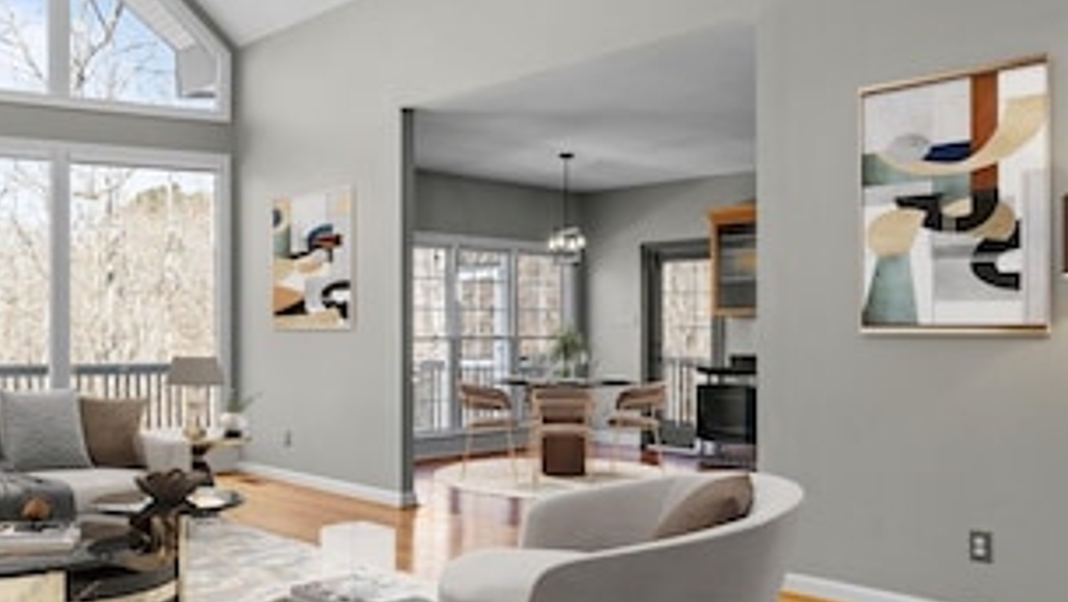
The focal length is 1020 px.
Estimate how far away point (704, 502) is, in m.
2.857
